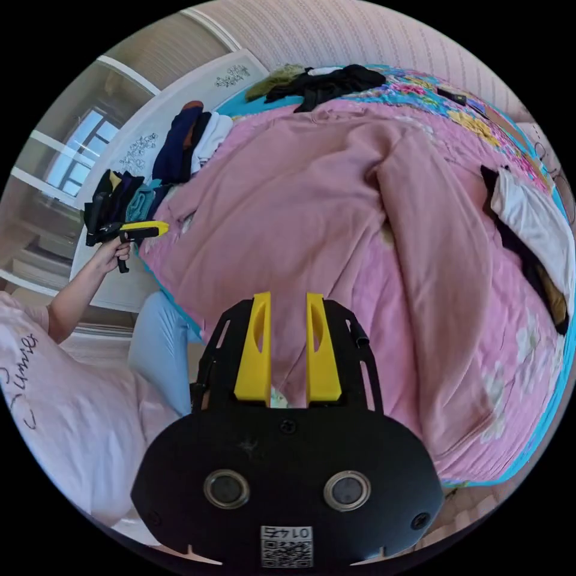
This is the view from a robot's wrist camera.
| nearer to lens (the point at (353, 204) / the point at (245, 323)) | The point at (245, 323) |
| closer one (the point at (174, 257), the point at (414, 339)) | The point at (414, 339) |
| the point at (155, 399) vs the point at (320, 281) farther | The point at (155, 399) |
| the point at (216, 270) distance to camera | 285 millimetres |
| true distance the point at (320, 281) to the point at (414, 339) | 136 millimetres |
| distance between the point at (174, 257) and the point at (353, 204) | 412 millimetres |
